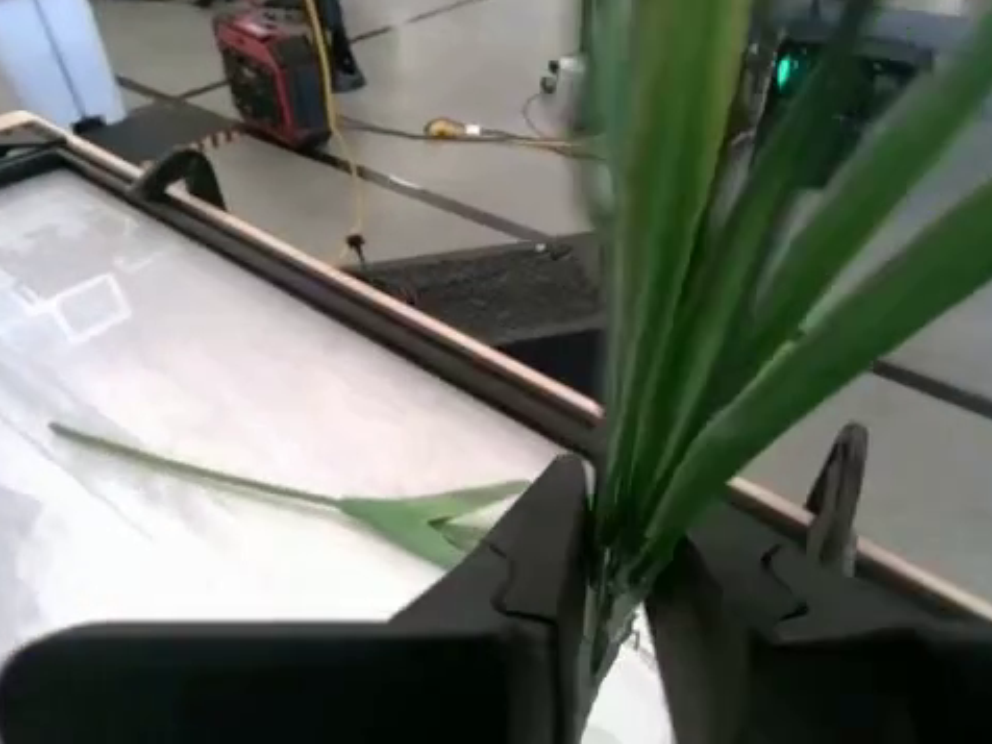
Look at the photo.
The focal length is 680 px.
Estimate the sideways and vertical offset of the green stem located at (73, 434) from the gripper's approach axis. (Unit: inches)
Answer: left 11.5, down 4.6
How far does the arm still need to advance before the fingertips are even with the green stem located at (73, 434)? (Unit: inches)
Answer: 10.3
